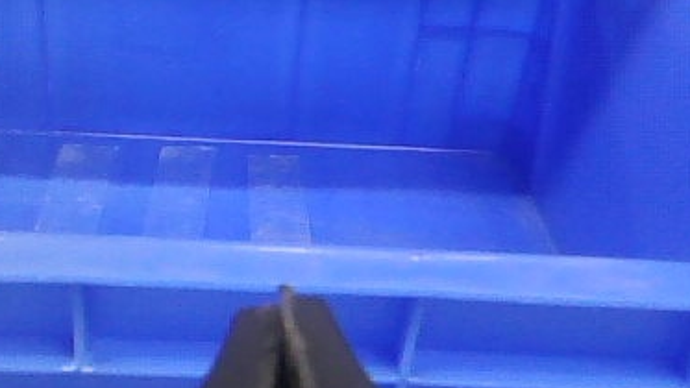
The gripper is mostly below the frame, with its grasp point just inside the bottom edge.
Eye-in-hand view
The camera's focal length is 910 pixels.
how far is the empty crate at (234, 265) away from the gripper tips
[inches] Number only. 2.5
